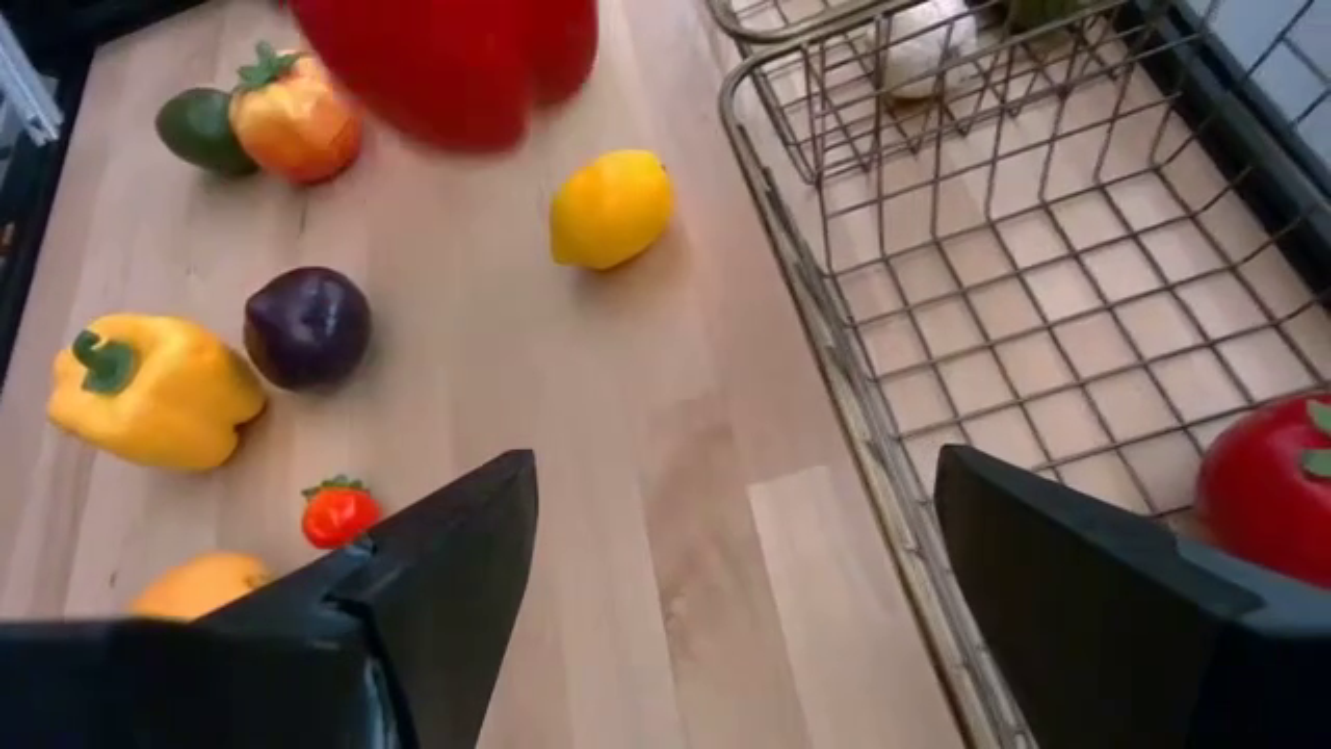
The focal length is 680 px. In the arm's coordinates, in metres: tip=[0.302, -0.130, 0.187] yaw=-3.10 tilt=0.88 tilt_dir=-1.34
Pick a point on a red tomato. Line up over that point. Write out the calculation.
Red tomato: pixel (1273, 489)
Spot straight below the gripper: (800, 639)
Error right in the picture ≈ 0.155 m
Error up in the picture ≈ 0.033 m
Picture right, in the arm's axes = (cos(yaw), sin(yaw)) = (cos(-3.10), sin(-3.10)) = (-0.999, -0.042)
Picture up, in the arm's axes = (-sin(yaw), cos(yaw)) = (0.042, -0.999)
Move = error right · picture right + error up · picture up = 0.155 · (-0.999, -0.042) + 0.033 · (0.042, -0.999) = (-0.153, -0.039) m
Target = tip + move = (0.302, -0.130) + (-0.153, -0.039) = (0.149, -0.169) m
Distance to move = √((-0.153)² + (-0.039)²) = 0.158 m
Lined up before the move (within 0.02 m)? 0.158 ≥ 0.02, so no
